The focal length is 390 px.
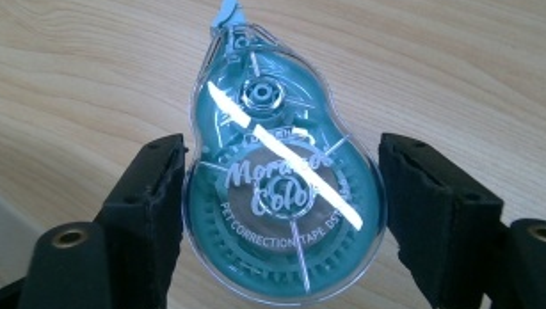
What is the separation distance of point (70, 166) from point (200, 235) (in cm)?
16.0

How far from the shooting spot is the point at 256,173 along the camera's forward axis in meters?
0.079

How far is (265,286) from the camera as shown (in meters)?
0.079

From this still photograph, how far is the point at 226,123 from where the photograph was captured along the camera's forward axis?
85 millimetres

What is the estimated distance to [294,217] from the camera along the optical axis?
0.078 metres

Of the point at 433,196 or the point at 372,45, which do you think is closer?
the point at 433,196

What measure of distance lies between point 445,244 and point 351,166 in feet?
0.074

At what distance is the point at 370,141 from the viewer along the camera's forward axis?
200mm

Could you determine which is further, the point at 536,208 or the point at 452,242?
the point at 536,208

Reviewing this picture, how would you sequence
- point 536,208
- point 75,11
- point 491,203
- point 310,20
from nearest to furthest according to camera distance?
point 491,203 → point 536,208 → point 310,20 → point 75,11

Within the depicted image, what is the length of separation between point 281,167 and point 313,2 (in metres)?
0.192

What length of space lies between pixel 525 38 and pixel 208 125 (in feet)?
0.694

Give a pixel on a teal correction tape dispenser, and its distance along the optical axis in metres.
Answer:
[280,187], 0.079 metres

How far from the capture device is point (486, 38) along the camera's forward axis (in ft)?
0.724

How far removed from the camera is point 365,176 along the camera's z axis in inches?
3.30

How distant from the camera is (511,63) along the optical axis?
213mm

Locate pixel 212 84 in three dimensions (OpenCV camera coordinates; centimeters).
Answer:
(-1.4, -1.7, 8.9)

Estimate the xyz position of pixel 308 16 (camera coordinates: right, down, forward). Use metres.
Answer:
(0.022, -0.086, 0.237)
